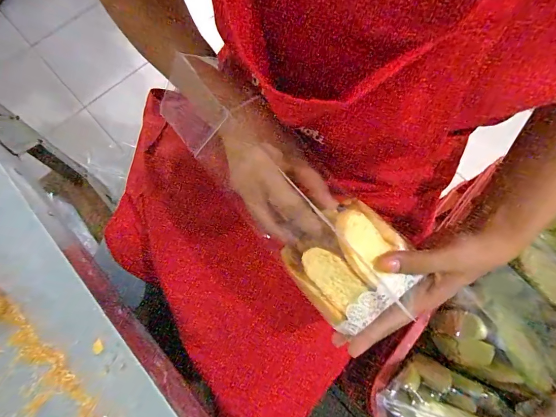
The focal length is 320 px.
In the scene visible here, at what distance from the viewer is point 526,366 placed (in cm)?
41.5

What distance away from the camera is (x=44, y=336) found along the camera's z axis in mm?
315

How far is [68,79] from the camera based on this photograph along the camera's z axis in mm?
1141

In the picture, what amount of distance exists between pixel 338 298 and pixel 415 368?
229 mm

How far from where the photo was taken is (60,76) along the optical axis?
1113 mm

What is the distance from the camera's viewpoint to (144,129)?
0.437 meters

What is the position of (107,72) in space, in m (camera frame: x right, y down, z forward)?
(-0.733, -0.584, 1.287)

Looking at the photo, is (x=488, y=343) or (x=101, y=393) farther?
(x=488, y=343)

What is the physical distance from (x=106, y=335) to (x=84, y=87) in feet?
3.993

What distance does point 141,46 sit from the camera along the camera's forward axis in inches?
12.76

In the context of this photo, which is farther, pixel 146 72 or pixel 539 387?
pixel 146 72

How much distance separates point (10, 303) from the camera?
1.062ft

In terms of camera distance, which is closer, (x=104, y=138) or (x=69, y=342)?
(x=69, y=342)

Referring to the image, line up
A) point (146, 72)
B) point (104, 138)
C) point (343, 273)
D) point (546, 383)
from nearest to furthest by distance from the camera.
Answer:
point (343, 273) → point (546, 383) → point (104, 138) → point (146, 72)

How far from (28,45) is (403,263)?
160.2 cm

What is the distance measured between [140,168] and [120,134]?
0.862 metres

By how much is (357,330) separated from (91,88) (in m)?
1.364

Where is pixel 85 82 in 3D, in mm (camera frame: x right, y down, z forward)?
(-774, -507, 1196)

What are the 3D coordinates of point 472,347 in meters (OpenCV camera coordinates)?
(0.242, 0.176, 0.432)

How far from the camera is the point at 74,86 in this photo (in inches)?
45.39

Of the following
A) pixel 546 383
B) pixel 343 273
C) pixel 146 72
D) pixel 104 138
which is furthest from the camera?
pixel 146 72

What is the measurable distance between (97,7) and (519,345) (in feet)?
6.016

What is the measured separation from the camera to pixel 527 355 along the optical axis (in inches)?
16.49
